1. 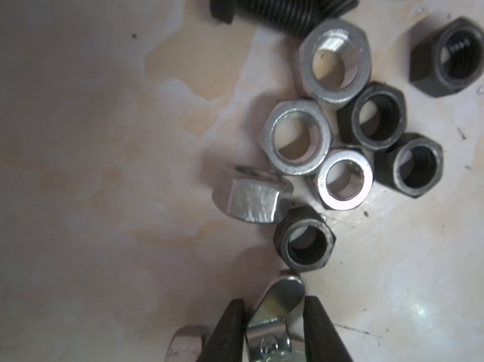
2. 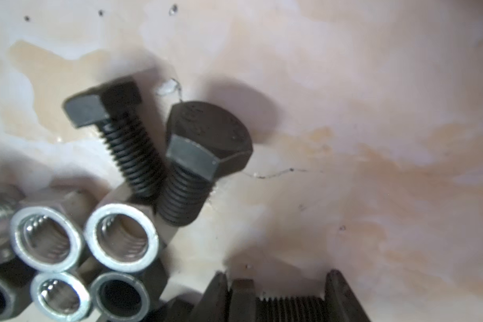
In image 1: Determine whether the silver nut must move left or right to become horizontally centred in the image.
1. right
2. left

2.

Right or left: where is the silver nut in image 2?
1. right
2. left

2.

